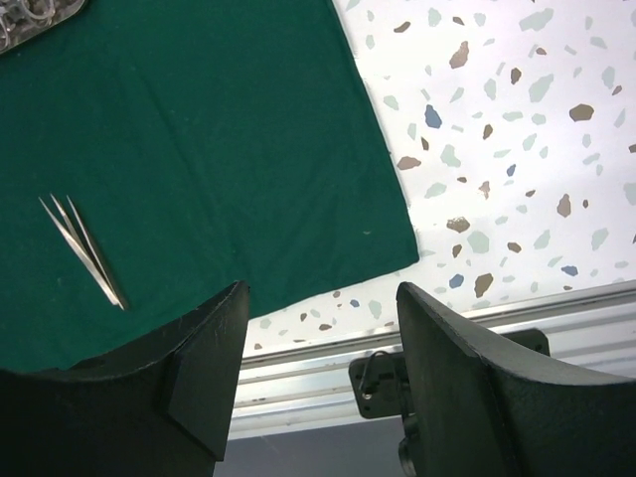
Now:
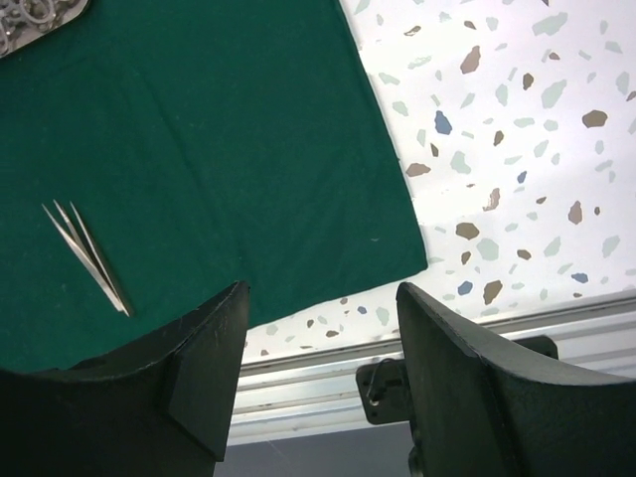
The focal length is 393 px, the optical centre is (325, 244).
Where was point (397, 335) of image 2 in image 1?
[390, 329]
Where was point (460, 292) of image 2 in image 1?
[452, 285]
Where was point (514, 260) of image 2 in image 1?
[504, 253]
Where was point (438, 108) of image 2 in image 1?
[428, 102]
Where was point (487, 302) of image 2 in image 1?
[478, 295]
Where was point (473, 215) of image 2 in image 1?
[464, 208]
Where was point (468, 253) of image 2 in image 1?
[459, 246]
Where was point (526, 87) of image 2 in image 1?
[514, 82]
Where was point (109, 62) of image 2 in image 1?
[106, 57]
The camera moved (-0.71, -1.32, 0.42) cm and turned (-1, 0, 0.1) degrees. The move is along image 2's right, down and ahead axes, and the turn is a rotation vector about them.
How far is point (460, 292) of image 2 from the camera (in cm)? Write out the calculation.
Same point in image 1: (452, 285)
Lens distortion: small
Corrected for the turn = (452, 285) rotated by (1, 0, -0.1) degrees = (452, 278)
Shift in y = 278 - 292 = -14 px
Pixels from centre = 278 - 244 = 34 px
Depth = (focal length * move down - pixels from centre * move ahead) / shift = (393 * (-1.32) - 34 * 0.42) / (-14) = (-518.76 - 14.28) / (-14) = -533.04 / (-14) = 38.1 cm
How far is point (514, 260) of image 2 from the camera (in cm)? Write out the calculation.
Same point in image 1: (504, 253)
Lens distortion: small
Corrected for the turn = (504, 253) rotated by (1, 0, -0.1) degrees = (504, 246)
Shift in y = 246 - 260 = -14 px
Pixels from centre = 246 - 244 = 2 px
Depth = (focal length * move down - pixels from centre * move ahead) / shift = (393 * (-1.32) - 2 * 0.42) / (-14) = (-518.76 - 0.84) / (-14) = -519.6 / (-14) = 37.1 cm
